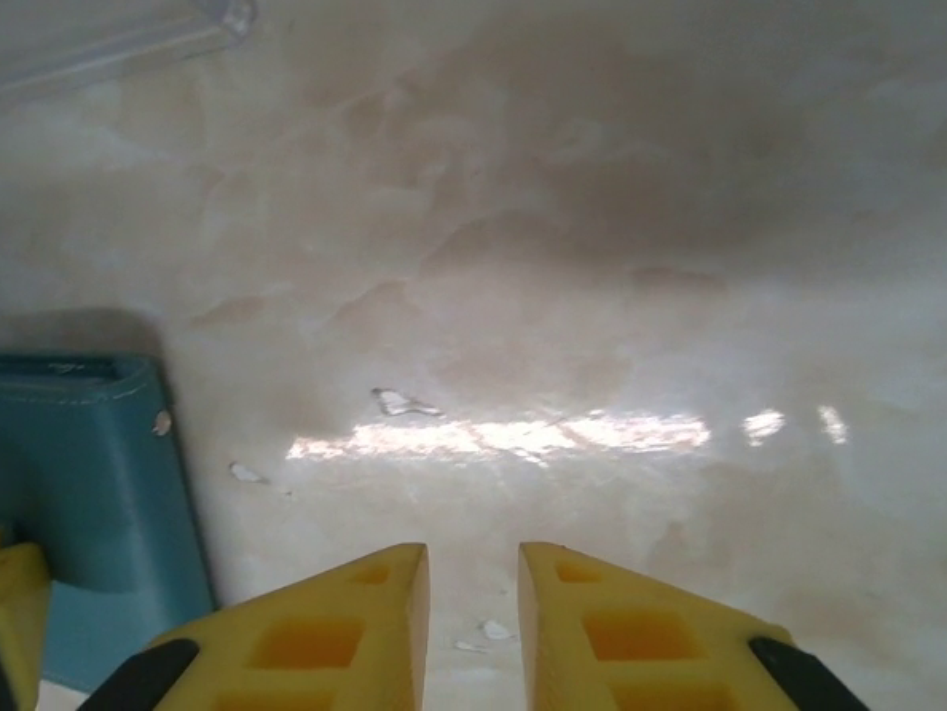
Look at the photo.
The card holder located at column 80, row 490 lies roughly 5 inches from the fingertips.
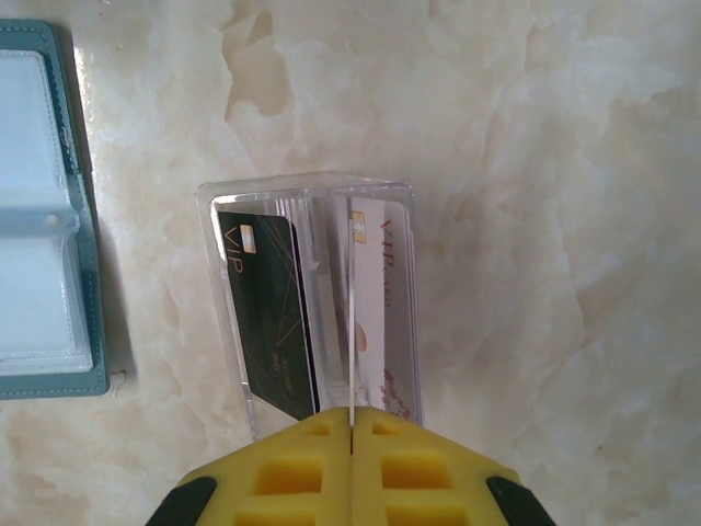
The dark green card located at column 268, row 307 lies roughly 3 inches from the fingertips.
